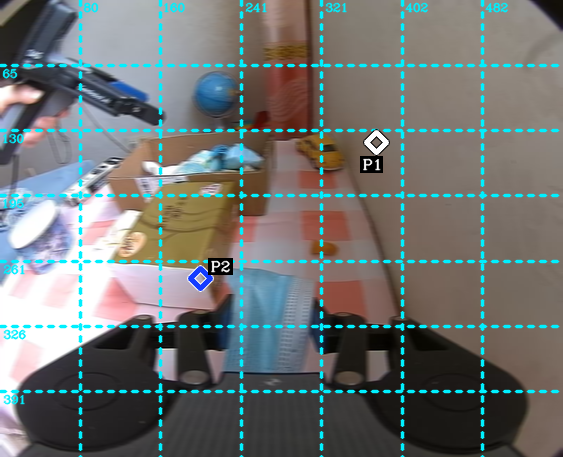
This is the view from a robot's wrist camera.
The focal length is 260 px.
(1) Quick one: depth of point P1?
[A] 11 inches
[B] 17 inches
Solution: [A]
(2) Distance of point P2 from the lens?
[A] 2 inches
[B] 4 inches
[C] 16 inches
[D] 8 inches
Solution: [D]
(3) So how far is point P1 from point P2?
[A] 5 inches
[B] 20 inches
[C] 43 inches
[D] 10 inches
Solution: [D]
